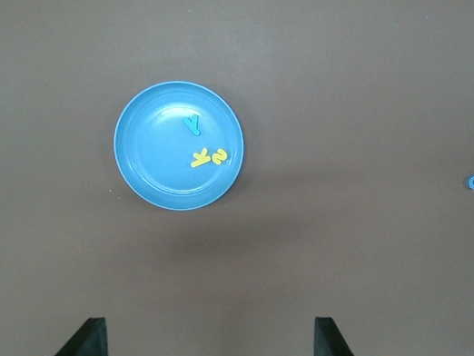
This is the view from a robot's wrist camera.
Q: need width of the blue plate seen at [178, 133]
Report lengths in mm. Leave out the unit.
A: 197
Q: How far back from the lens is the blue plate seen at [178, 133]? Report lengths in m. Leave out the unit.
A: 0.550
